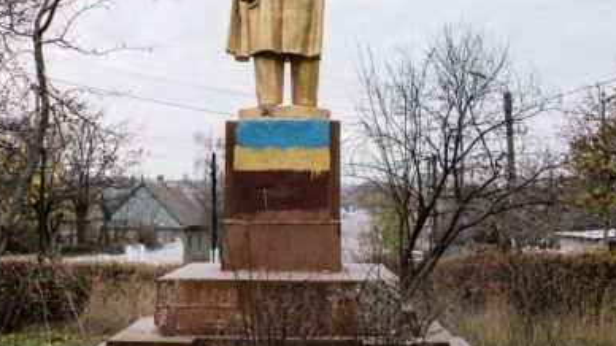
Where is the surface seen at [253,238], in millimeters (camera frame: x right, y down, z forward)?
(-518, 615, 8201)

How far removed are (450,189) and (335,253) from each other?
1255 cm

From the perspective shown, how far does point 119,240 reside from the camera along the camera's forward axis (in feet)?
140

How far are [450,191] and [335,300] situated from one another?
13500 millimetres

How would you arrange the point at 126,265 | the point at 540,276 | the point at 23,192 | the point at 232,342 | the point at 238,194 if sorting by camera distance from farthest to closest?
the point at 126,265 > the point at 540,276 > the point at 238,194 > the point at 232,342 > the point at 23,192

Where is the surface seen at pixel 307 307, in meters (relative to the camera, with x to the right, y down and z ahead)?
(-0.01, 1.07, 7.08)

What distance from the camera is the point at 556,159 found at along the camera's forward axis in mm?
19906

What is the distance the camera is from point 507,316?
11.0 metres

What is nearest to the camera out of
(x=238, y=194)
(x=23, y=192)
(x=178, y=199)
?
(x=23, y=192)

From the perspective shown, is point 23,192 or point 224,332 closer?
point 23,192

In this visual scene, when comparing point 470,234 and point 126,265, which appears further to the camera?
point 470,234

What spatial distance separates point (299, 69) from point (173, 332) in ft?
9.60

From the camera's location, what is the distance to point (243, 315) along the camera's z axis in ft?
21.8

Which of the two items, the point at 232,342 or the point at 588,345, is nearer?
the point at 232,342

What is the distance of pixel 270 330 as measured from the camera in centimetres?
647

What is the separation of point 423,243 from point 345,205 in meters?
3.36

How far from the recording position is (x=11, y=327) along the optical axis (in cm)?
1639

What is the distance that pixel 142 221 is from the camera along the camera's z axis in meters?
48.9

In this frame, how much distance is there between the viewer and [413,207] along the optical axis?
17228 millimetres

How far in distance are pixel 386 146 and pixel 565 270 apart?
423 centimetres

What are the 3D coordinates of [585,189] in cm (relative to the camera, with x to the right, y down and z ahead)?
(502, 29, 1597)

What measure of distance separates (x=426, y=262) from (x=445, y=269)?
522 cm

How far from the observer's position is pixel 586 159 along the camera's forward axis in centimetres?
1439
